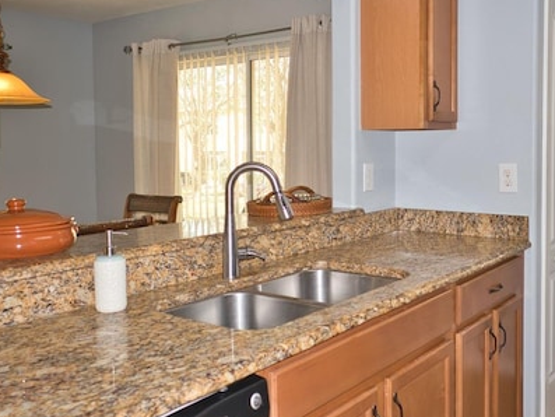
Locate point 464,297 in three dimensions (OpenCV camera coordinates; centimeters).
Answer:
(64, 30, 207)

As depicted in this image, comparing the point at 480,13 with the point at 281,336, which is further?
the point at 480,13

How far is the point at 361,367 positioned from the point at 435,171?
144 centimetres

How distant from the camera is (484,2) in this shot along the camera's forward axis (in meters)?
2.55

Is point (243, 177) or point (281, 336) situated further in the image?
point (243, 177)

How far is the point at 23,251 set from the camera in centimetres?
159

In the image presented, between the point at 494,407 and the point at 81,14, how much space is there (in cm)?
462

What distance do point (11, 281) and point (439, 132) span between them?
6.31 ft

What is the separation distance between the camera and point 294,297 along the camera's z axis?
77.5 inches

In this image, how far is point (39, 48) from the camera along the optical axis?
5401mm

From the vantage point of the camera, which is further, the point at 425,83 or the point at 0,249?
the point at 425,83

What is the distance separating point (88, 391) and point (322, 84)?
3100 mm

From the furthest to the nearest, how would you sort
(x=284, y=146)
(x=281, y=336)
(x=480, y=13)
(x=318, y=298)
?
(x=284, y=146) > (x=480, y=13) > (x=318, y=298) > (x=281, y=336)

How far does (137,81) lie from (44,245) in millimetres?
3816

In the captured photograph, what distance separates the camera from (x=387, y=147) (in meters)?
2.84

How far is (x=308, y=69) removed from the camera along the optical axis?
3.97 meters

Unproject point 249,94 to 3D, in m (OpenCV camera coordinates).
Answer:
(-0.20, -0.84, 4.48)

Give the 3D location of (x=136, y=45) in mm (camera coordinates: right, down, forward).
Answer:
(-1182, -1374, 5178)

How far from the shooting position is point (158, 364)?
3.95 ft

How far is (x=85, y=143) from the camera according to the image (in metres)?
5.67

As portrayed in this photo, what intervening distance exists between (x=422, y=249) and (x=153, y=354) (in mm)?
1400

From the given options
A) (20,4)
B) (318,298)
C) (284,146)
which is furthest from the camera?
(20,4)

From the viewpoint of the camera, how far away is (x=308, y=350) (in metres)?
1.40
